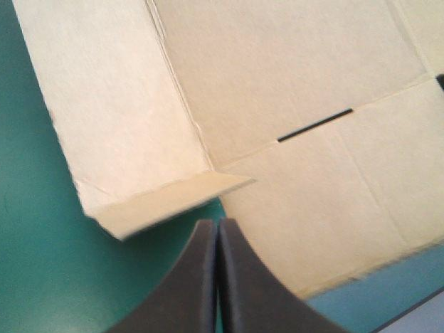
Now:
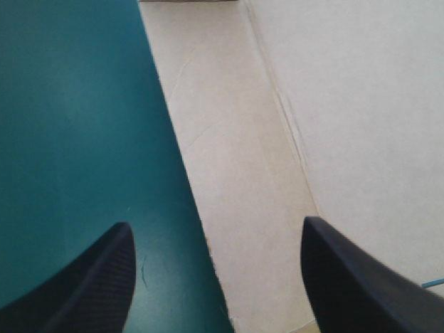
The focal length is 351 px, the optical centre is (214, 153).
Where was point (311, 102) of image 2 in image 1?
[174, 20]
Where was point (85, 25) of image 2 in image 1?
out of view
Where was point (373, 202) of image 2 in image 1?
[238, 96]
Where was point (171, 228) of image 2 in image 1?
[39, 150]
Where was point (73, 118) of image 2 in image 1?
out of view
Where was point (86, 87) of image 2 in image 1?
out of view
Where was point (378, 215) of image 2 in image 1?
[244, 106]
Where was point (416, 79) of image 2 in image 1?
out of view
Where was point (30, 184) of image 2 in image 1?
out of view
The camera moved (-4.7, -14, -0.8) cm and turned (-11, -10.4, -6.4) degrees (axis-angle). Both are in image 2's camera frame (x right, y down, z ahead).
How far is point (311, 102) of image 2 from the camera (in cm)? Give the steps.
In image 1: (174, 20)
Lens distortion: small
With the camera's turn undone = (174, 20) rotated by (11, 10.4, 6.4) degrees = (258, -65)
Disparity in y = -65 - 102 = -167 px
Pixels from centre = -65 - 153 = -218 px
Depth = (focal length · move down - pixels from centre · move ahead) / disparity = (351 · (-14) - (-218) · (-0.8)) / (-167) = (-4914 - 174.4) / (-167) = -5088.4 / (-167) = 30.5 cm
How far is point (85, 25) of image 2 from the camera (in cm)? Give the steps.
In image 1: out of view, so can't triangulate
Estimated depth ≈ 35.5 cm
